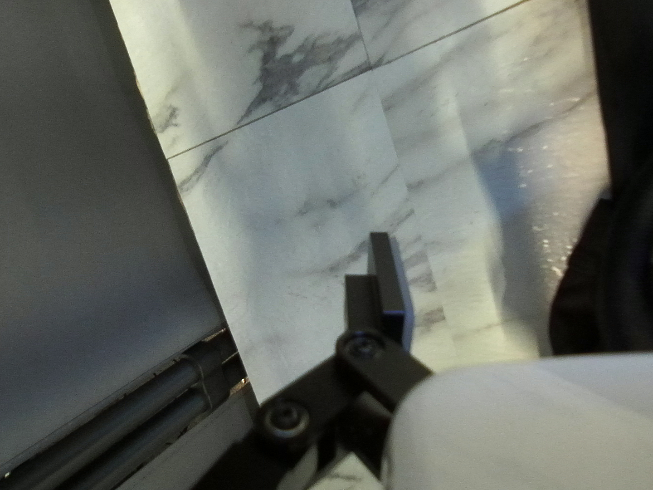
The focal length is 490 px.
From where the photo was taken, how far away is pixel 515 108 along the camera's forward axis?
0.224 m

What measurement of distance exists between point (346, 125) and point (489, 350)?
14.3 cm

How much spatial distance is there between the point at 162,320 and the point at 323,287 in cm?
11.2

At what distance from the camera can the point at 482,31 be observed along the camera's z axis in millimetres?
222

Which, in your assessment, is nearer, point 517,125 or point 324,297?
point 517,125

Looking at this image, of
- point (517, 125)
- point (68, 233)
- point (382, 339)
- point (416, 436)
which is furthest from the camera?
point (68, 233)

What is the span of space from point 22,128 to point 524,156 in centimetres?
27.3

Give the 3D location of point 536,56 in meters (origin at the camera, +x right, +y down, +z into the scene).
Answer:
(0.091, -0.082, 0.215)

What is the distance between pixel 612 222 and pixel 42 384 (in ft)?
0.946

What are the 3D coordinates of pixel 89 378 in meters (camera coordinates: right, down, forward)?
(-0.135, 0.076, 0.277)

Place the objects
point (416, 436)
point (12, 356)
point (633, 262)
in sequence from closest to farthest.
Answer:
point (416, 436)
point (633, 262)
point (12, 356)

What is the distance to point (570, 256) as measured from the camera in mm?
230

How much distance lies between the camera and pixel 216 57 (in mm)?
289

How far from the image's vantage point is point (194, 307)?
0.347 meters

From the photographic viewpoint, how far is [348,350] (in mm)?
101

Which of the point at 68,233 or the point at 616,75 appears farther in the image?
the point at 68,233

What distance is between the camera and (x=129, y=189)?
1.074 feet

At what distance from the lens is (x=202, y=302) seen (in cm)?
35.1

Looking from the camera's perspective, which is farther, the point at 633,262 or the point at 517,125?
the point at 517,125

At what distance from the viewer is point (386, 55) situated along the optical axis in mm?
244

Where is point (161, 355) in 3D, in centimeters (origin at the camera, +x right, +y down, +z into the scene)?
(-10.7, 7.2, 31.6)

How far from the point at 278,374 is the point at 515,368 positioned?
0.905 feet
